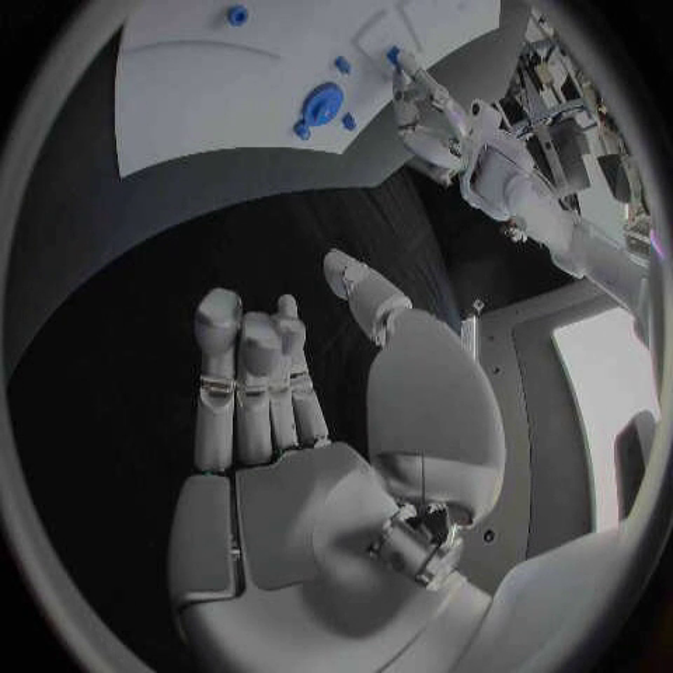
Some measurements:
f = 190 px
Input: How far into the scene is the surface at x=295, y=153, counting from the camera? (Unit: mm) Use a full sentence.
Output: The surface at x=295, y=153 has a depth from the camera of 271 mm.
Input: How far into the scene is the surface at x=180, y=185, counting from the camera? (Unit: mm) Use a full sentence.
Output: The surface at x=180, y=185 has a depth from the camera of 163 mm.
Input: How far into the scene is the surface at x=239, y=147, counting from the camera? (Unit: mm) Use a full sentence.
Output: The surface at x=239, y=147 has a depth from the camera of 184 mm.
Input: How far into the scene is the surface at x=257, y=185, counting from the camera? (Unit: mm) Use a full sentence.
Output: The surface at x=257, y=185 has a depth from the camera of 291 mm.
